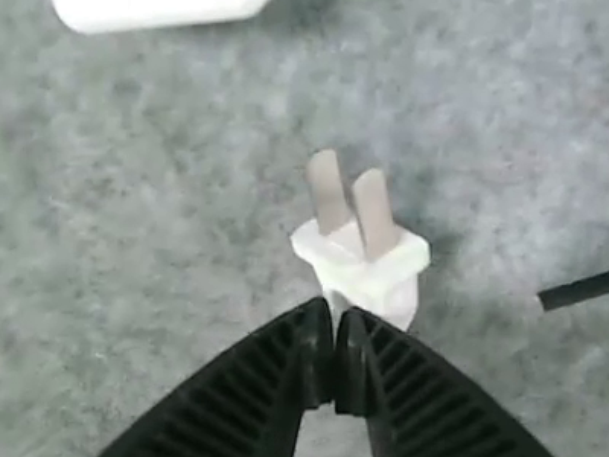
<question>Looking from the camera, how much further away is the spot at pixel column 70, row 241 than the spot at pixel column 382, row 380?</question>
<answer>Approximately 3.3 cm.</answer>
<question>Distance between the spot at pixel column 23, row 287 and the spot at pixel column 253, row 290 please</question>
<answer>Approximately 4.4 cm.</answer>
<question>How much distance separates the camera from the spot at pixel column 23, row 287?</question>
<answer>Approximately 14.1 cm.</answer>
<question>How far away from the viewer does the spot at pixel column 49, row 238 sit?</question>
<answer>Approximately 13.5 cm.</answer>
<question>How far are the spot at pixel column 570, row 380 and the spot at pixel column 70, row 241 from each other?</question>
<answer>Approximately 10.2 cm.</answer>
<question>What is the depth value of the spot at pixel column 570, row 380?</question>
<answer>Approximately 13.8 cm.</answer>
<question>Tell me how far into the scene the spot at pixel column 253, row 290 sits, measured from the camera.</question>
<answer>Approximately 13.6 cm.</answer>
